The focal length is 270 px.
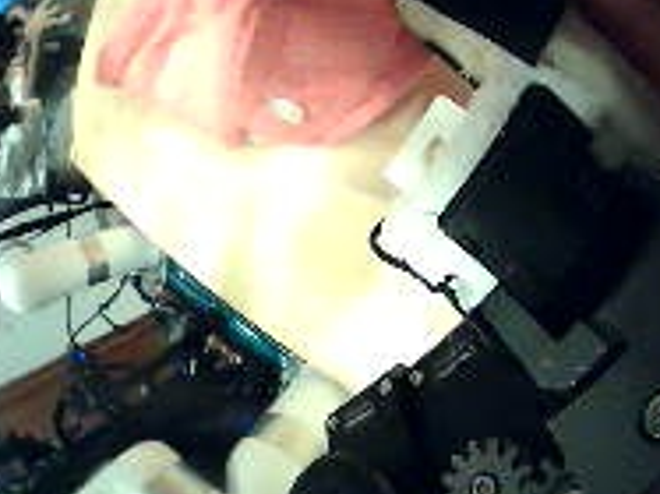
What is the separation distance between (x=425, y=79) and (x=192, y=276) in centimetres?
48.7

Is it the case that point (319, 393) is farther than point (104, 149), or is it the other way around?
point (104, 149)

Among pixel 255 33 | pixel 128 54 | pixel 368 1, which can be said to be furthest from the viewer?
pixel 128 54

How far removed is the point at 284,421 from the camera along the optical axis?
0.909 ft

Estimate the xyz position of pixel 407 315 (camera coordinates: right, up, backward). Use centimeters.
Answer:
(8.3, -7.3, -27.5)

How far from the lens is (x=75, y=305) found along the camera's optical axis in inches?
51.89

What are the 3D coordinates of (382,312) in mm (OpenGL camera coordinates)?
(58, -71, -285)

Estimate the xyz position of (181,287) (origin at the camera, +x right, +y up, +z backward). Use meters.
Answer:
(-0.305, -0.087, -0.498)

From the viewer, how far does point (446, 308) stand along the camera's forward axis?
25.7cm

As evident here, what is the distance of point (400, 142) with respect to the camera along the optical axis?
0.757 ft

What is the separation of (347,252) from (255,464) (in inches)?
9.56

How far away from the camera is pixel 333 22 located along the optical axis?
20.2cm

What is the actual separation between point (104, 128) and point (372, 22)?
569 millimetres

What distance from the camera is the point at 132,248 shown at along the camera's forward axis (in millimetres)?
427

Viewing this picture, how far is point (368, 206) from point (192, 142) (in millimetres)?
260

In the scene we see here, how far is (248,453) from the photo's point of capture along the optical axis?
23.3 centimetres

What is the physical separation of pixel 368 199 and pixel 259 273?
173 millimetres

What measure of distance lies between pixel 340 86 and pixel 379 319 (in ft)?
0.79

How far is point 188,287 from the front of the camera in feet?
1.60

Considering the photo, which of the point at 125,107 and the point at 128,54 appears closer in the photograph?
the point at 128,54

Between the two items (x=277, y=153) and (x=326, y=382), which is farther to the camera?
(x=326, y=382)

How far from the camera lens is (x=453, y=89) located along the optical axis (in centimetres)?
20.0

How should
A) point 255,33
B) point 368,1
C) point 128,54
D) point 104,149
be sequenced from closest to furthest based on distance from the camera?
1. point 368,1
2. point 255,33
3. point 128,54
4. point 104,149
